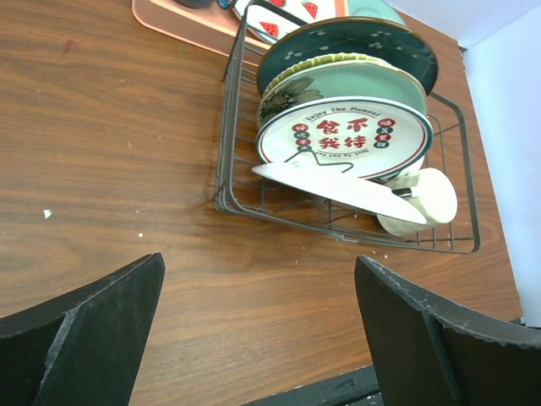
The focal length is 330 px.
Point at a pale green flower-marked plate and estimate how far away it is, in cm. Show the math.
Location: (347, 78)
Opposite edges: (264, 97), (419, 84)
Apparent size = √((419 − 264)² + (97 − 84)²) = 156 px
True size ≈ 15.8 cm
Depth = focal length × true size / apparent size = 330 × 15.8 / 156 = 33.4 cm
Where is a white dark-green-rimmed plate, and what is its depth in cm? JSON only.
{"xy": [365, 137], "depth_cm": 38.8}
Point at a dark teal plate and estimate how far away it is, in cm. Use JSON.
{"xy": [385, 40], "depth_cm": 34.0}
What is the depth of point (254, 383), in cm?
37.9
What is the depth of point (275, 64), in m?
0.362
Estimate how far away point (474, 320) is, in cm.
7.7
